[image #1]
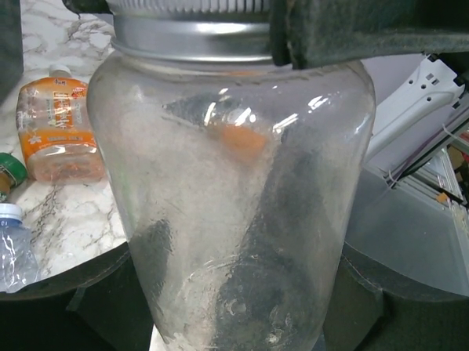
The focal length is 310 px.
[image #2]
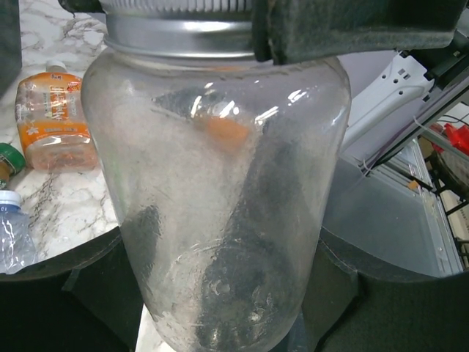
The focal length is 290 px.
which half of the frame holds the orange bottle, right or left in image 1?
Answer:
Left
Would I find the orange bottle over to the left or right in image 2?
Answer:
Left
